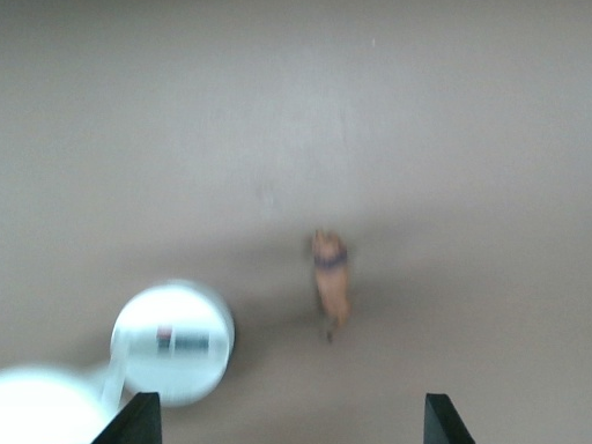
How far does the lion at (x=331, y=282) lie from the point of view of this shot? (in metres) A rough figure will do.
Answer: 0.43 meters
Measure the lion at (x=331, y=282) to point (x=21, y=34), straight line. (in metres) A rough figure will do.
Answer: 0.39 meters
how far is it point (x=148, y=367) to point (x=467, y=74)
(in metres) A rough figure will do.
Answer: 0.45 meters
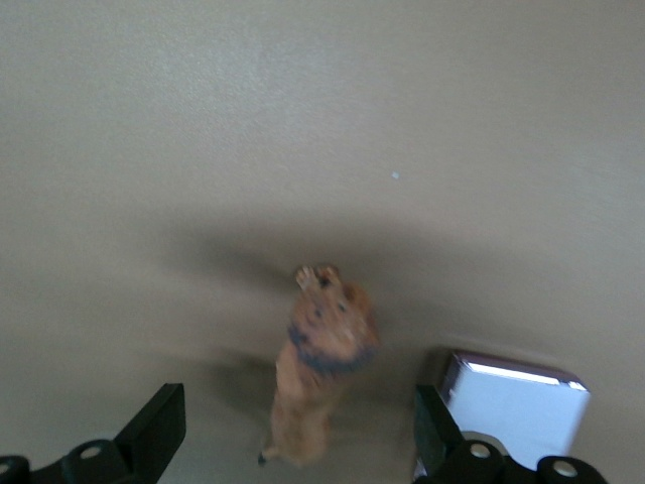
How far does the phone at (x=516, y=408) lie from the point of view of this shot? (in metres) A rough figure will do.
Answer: 0.21 meters
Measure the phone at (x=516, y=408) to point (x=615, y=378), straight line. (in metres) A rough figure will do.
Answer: 0.07 meters
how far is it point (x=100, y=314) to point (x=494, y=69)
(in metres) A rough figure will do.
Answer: 0.23 meters
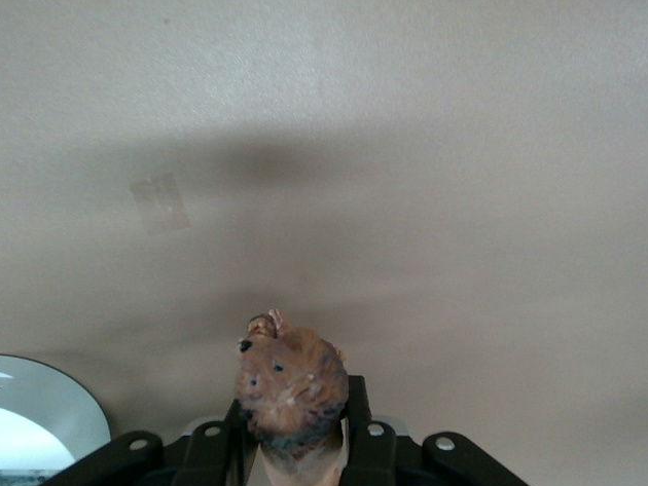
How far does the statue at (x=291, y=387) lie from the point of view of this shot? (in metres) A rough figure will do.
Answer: 0.11 meters
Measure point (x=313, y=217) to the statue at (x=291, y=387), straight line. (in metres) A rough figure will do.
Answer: 0.12 meters
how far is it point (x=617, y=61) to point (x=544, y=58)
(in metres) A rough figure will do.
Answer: 0.04 meters
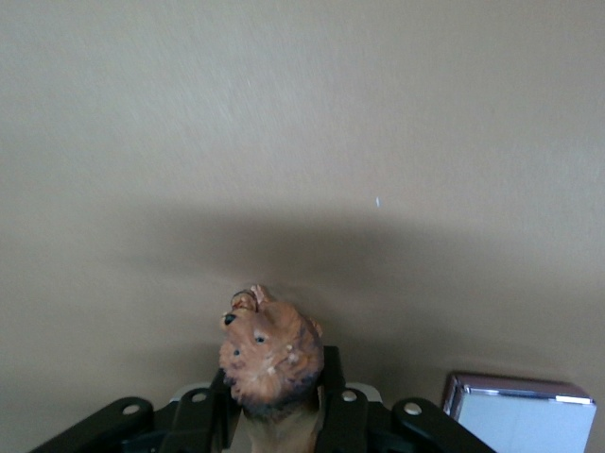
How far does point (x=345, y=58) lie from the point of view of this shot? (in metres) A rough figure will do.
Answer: 0.17 meters
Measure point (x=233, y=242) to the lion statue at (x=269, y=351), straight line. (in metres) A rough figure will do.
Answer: 0.08 meters
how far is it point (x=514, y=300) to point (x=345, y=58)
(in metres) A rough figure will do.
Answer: 0.15 meters
